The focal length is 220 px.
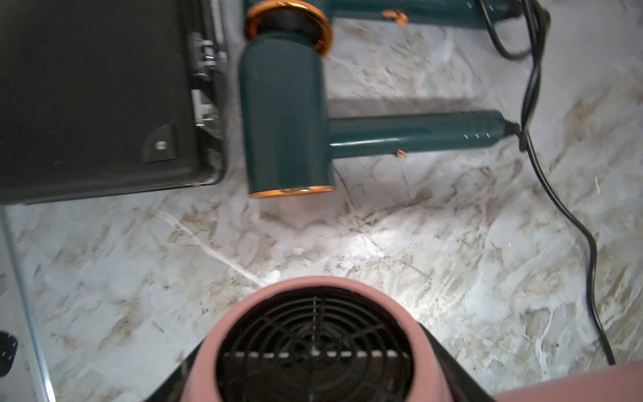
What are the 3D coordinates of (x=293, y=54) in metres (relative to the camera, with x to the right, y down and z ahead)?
(-0.018, -0.107, 0.166)

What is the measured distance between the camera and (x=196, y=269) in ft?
0.772

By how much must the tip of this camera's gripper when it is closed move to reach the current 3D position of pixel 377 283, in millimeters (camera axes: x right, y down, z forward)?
(64, 24, 145)

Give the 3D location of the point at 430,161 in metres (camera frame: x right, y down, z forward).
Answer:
(0.118, -0.046, 0.235)

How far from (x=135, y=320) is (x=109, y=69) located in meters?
0.221

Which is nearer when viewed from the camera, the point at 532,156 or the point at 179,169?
the point at 179,169

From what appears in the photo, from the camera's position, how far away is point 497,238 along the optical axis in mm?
241

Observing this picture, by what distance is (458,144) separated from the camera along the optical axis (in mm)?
208

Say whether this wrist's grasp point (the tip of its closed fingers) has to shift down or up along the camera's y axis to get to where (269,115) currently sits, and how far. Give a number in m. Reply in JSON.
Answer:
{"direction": "up", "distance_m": 0.114}

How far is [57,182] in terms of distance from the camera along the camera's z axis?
0.556 ft

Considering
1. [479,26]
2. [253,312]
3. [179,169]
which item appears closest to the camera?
[253,312]

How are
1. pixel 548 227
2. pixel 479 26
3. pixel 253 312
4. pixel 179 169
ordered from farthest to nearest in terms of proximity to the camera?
pixel 548 227
pixel 479 26
pixel 179 169
pixel 253 312

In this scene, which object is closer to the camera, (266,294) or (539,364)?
(266,294)

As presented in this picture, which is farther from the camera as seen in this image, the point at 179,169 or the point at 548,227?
the point at 548,227

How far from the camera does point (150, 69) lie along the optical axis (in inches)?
6.48

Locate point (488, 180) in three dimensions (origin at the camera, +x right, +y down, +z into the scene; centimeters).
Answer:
(18.0, -2.9, 23.8)

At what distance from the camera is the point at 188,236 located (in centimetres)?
23.3

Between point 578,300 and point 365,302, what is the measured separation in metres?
0.322

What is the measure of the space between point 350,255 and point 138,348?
243 millimetres

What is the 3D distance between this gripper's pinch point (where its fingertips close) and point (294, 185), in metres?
0.098

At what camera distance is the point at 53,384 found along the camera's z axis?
0.783 ft

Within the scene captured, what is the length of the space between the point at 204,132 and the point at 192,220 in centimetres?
9.3

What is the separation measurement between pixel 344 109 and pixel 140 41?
0.170 metres

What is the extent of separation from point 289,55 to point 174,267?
0.218 meters

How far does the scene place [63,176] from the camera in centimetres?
16.8

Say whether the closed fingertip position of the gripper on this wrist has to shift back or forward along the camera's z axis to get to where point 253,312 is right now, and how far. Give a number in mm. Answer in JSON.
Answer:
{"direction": "back", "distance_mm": 17}

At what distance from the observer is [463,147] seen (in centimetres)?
21.3
